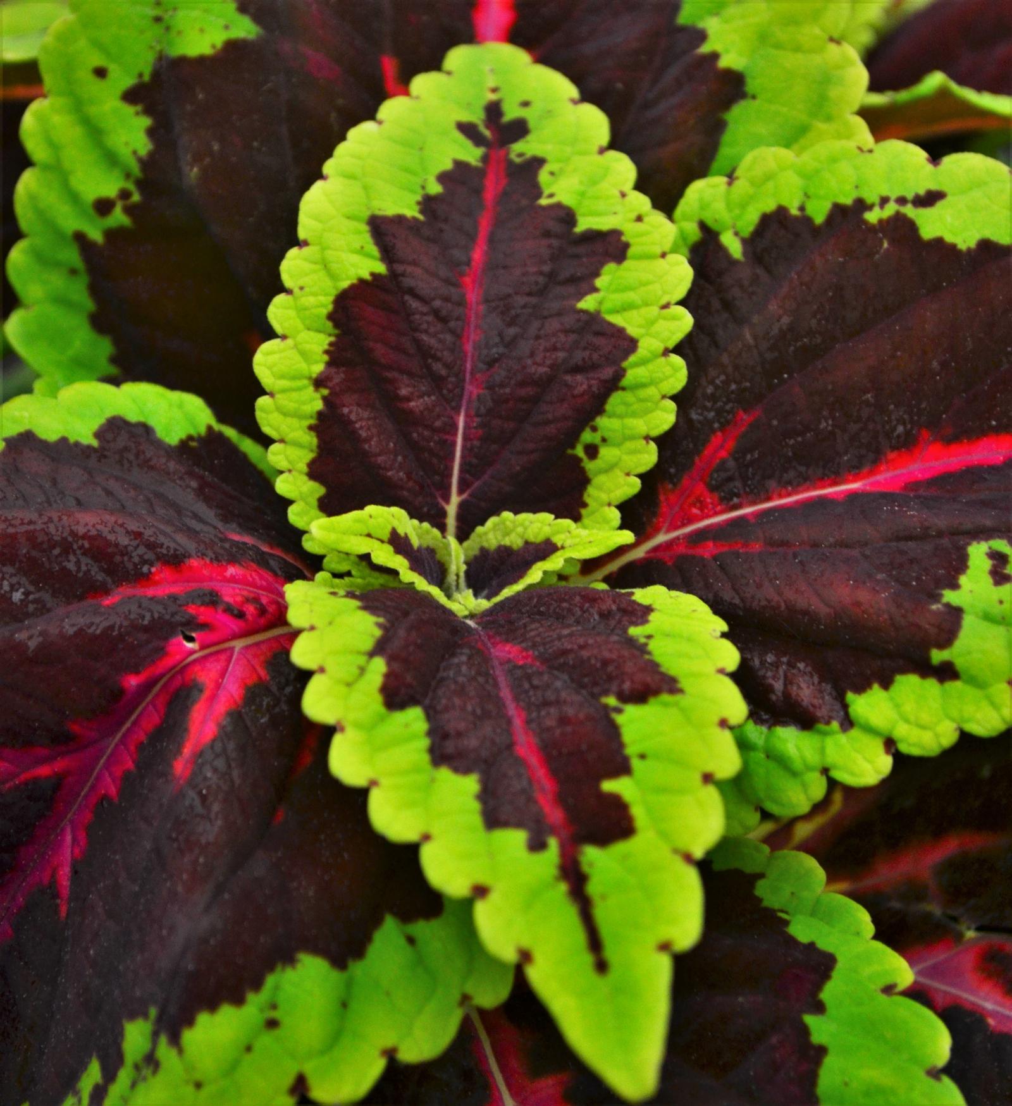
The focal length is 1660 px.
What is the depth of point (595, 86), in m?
0.249
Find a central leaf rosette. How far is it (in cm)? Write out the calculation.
Pixel: (489, 518)
Edges: (427, 76), (620, 1091)
Apparent span = √((620 - 427)² + (1091 - 76)²) = 1033 px
Real span ≈ 13.7 cm
Depth = focal length × real span / apparent span = 1660 × 13.7 / 1033 = 22.0 cm
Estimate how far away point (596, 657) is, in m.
0.198
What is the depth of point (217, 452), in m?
0.230
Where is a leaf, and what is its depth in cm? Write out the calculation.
Pixel: (544, 778)
Edges: (323, 574), (660, 1061)
Apparent span = √((660 - 323)² + (1061 - 574)²) = 592 px
Real span ≈ 6.6 cm
Depth = focal length × real span / apparent span = 1660 × 6.6 / 592 = 18.5 cm
